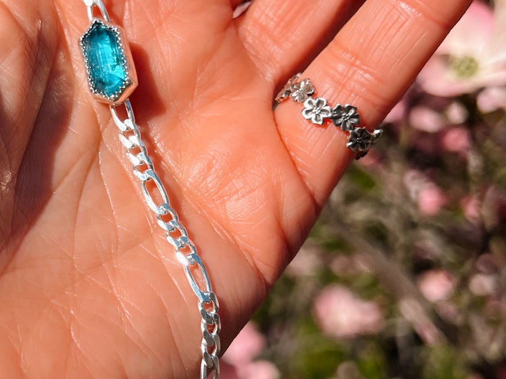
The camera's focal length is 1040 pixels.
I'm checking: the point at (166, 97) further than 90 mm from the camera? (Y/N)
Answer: Y
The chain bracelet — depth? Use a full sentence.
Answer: The distance between the lens and the chain bracelet is 190 mm.
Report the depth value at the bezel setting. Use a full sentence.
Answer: In this image, the depth of the bezel setting is roughly 185 mm.
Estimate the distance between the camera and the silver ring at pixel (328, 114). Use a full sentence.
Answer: The z-distance from the camera to the silver ring at pixel (328, 114) is 197 mm.
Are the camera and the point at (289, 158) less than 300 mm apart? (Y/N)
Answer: Y
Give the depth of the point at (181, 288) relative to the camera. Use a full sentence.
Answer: The point at (181, 288) sits 186 mm from the camera.
